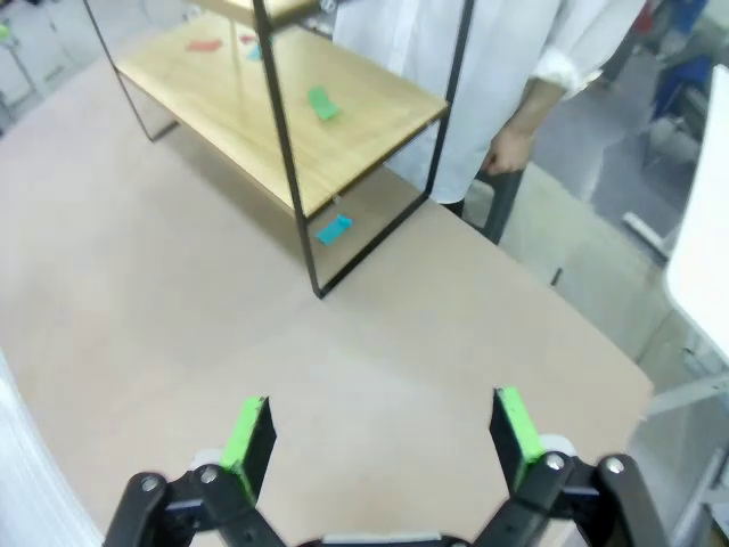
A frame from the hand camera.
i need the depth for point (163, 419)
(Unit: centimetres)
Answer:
Approximately 40.5 cm.
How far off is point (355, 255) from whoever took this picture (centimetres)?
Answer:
Depth: 49.0 cm.
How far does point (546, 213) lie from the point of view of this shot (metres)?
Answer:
That's 1.521 m.
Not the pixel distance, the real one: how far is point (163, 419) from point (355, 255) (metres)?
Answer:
It comes to 0.296 m.
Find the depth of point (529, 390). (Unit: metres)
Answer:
Roughly 0.427 m from the viewpoint.
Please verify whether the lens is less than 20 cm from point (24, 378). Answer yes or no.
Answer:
no
